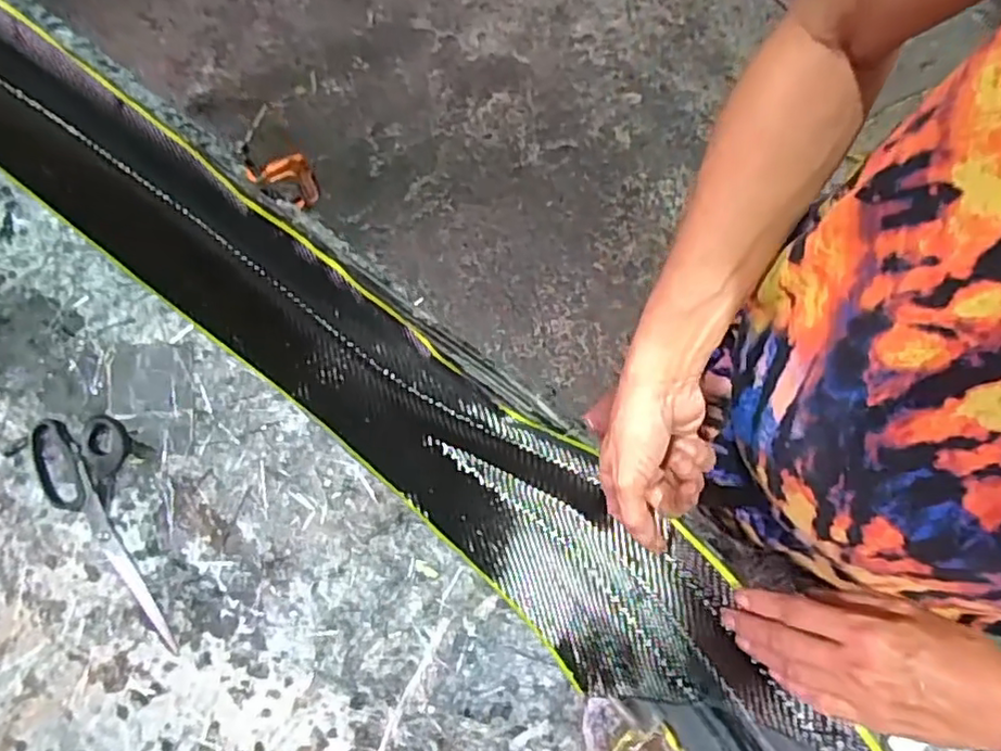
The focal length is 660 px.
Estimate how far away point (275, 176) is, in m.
0.667
